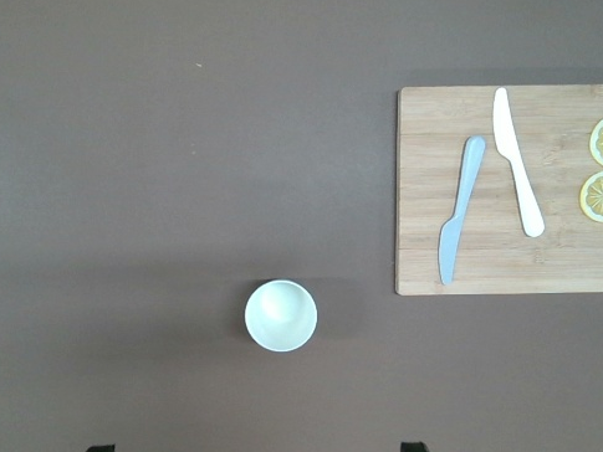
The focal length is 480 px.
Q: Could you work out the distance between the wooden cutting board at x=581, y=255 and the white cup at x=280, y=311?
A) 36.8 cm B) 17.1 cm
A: A
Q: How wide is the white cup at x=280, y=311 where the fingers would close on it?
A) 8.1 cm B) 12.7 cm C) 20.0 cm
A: A
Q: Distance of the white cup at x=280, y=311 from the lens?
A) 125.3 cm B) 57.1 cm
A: B
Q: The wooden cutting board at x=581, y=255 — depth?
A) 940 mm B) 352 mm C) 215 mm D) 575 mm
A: D
